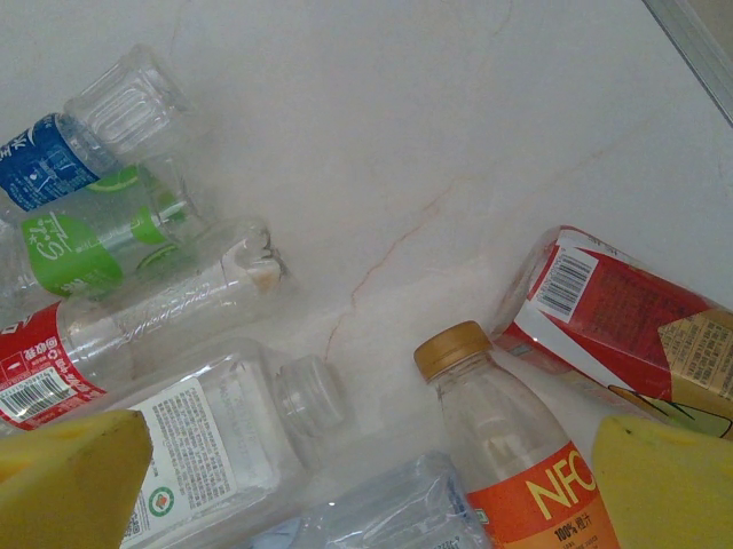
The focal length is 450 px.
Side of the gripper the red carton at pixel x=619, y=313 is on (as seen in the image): right
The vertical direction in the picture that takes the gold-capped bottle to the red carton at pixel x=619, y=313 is up.
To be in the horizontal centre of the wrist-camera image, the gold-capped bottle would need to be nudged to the left.
